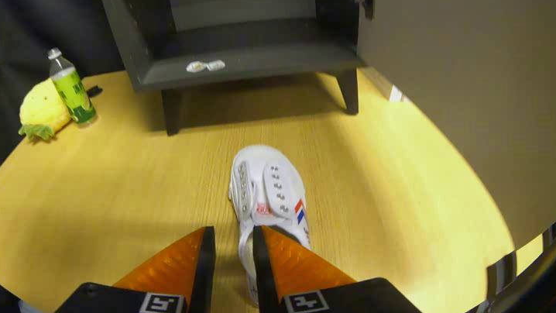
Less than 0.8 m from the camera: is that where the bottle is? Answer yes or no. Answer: Yes.
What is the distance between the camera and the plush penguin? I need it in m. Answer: No plush penguin in view, so I can't say.
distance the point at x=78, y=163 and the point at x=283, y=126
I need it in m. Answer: Roughly 0.401 m in a straight line.
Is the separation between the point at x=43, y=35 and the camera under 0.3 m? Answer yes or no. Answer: No.
